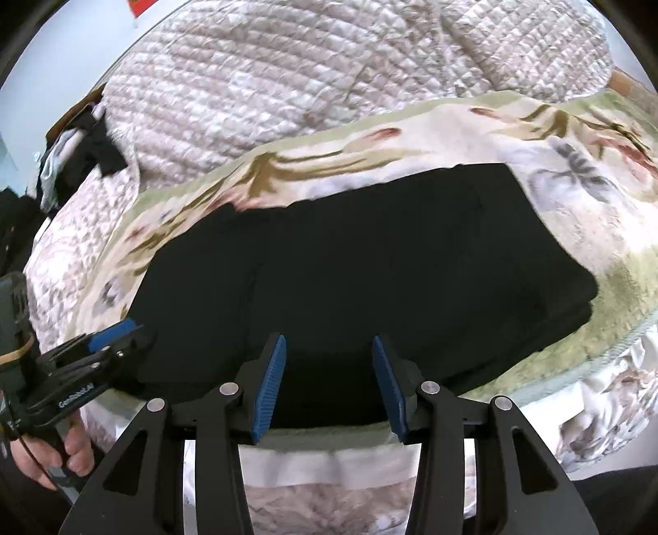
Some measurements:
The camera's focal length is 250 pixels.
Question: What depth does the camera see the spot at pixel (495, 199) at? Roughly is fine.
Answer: 0.16 metres

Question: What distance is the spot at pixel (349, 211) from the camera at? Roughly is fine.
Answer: 0.21 metres

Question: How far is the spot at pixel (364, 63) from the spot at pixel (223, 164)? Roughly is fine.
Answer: 0.36 metres

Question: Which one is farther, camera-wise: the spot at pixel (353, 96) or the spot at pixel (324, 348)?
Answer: the spot at pixel (353, 96)

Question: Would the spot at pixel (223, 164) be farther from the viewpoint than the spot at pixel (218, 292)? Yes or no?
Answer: yes

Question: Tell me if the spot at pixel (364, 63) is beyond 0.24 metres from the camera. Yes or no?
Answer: yes

